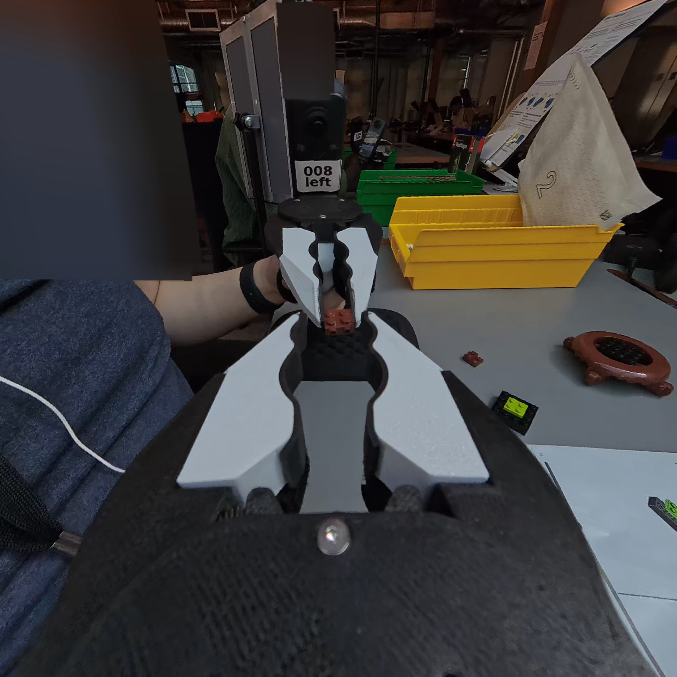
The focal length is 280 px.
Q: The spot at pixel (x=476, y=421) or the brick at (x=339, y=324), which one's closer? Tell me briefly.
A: The spot at pixel (x=476, y=421), by the look of it.
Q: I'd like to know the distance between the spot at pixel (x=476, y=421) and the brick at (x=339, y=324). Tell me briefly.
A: Close to 0.09 m.
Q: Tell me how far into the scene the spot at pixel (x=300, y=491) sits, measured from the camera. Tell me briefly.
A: It's roughly 0.21 m from the lens.
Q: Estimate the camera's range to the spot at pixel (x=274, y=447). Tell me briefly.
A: Roughly 0.07 m from the viewpoint.
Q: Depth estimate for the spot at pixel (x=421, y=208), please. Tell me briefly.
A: It's about 0.57 m away.
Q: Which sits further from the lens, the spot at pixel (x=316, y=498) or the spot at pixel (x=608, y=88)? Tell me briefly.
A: The spot at pixel (x=608, y=88) is further away.
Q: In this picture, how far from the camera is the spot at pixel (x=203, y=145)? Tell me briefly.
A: I'd estimate 1.06 m.
